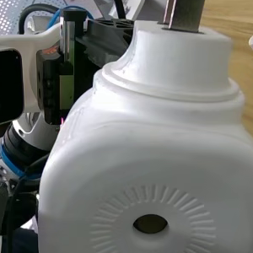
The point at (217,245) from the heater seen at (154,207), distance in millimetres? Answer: Around 18 mm, point to point.
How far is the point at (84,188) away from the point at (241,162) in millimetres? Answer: My estimate is 35 mm.
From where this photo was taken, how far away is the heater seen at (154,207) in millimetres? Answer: Estimated at 78 mm.
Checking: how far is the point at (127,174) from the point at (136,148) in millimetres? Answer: My estimate is 7 mm.
